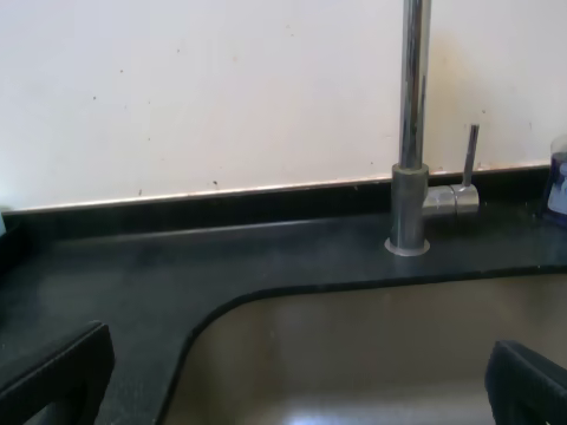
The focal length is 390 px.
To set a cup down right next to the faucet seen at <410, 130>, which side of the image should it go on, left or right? Right
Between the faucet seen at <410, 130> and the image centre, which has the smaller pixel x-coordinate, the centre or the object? The centre
